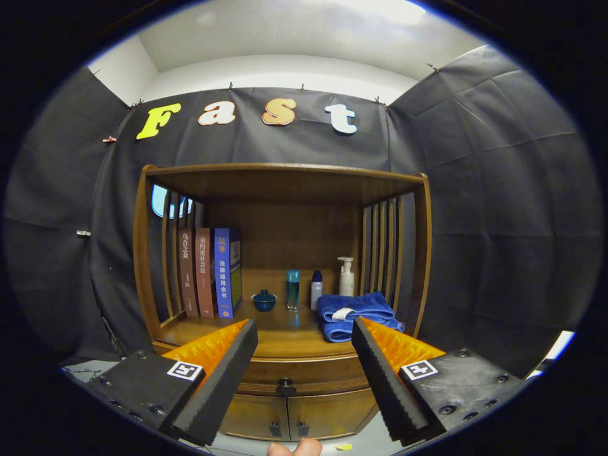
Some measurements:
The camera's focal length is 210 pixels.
Of the small blue lidded cup near (264, 300) and pixel (185, 158), the camera is farther from pixel (185, 158).
The camera is separated from pixel (320, 151) by 1022 millimetres.
Seen from the camera, the pump bottle near (346, 275) lies at a depth of 580 millimetres.
The camera depth at the slim teal bottle near (292, 289) is 560 millimetres.
Measured from the camera, the countertop near (275, 339) is 384 millimetres away.
The depth of the folded blue towel near (355, 310) is 412 millimetres.
